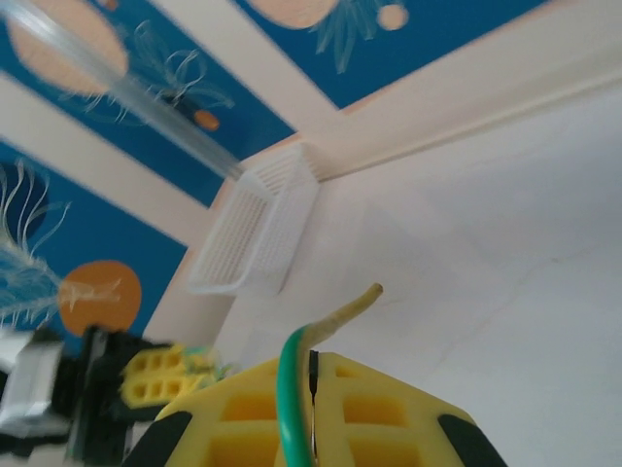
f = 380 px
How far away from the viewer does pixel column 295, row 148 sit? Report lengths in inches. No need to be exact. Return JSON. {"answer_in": 32}
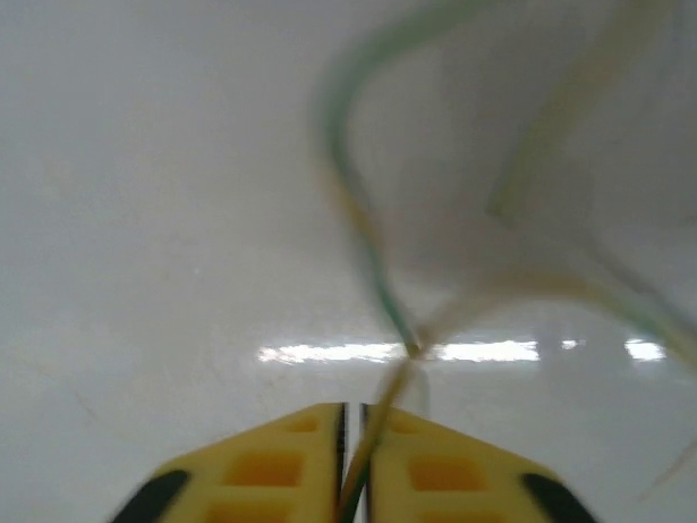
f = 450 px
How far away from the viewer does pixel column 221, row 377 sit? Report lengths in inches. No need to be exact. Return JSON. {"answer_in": 6}
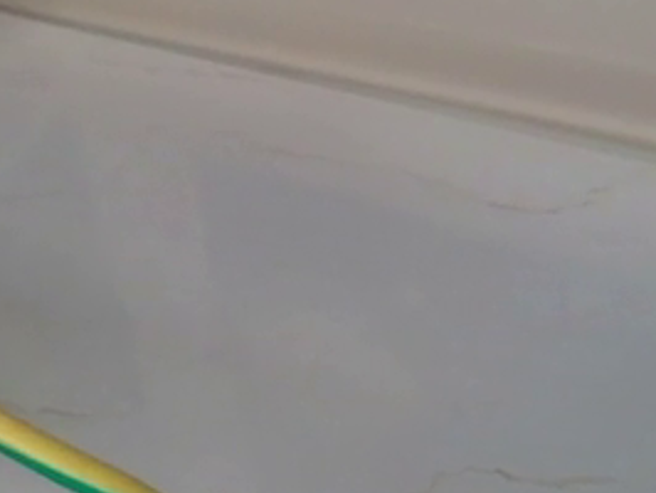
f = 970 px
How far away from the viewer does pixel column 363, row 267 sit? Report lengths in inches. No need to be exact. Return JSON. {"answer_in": 20}
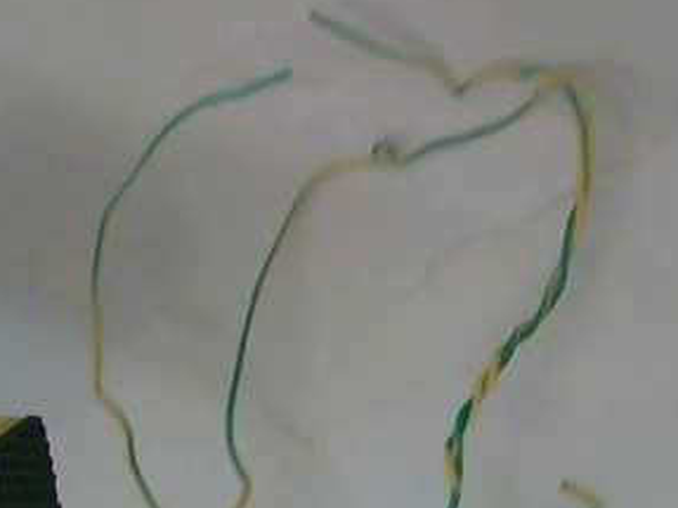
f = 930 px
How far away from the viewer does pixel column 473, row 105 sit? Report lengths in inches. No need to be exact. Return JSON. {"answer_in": 15}
